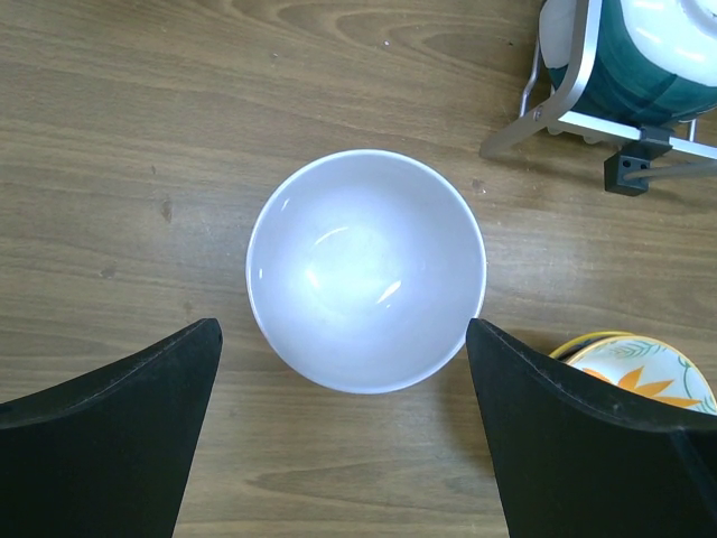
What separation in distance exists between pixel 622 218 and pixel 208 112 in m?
0.28

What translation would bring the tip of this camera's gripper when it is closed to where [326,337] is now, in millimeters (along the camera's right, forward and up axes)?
(-13, 89, -16)

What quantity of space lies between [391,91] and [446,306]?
144mm

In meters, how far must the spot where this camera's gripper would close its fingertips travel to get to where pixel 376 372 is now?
0.07

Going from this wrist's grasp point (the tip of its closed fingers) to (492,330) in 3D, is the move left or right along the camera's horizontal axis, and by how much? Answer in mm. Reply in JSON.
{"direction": "right", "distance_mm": 45}

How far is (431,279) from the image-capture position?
239mm

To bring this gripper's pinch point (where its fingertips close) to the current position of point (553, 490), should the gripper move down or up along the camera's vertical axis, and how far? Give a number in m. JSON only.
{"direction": "down", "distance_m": 0.023}

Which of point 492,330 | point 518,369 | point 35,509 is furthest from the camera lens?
point 492,330

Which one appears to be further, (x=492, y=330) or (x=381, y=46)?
(x=381, y=46)

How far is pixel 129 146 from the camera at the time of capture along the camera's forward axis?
0.25 m

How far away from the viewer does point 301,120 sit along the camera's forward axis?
269mm

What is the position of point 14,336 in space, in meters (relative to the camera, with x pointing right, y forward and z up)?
(-0.193, 0.241, -0.035)

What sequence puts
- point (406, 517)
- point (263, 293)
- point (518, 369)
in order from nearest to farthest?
point (518, 369), point (263, 293), point (406, 517)

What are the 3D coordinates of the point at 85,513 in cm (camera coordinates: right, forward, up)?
(-5.0, 7.9, -4.3)

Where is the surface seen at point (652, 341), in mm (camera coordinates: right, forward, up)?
(154, 230, -35)

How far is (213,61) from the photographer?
261mm

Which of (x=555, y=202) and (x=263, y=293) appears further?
(x=555, y=202)

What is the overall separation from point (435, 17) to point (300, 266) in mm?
186

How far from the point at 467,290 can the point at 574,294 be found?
0.392ft

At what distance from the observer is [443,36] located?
28.4 cm

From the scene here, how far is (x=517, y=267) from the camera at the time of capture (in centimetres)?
29.0

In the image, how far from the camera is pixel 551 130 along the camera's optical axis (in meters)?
0.25

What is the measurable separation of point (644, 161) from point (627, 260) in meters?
0.09

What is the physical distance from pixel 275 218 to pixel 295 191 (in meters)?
0.02

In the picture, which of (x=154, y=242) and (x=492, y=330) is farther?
(x=154, y=242)

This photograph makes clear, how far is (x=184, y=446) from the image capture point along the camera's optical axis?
0.395 ft

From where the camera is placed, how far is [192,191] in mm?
258
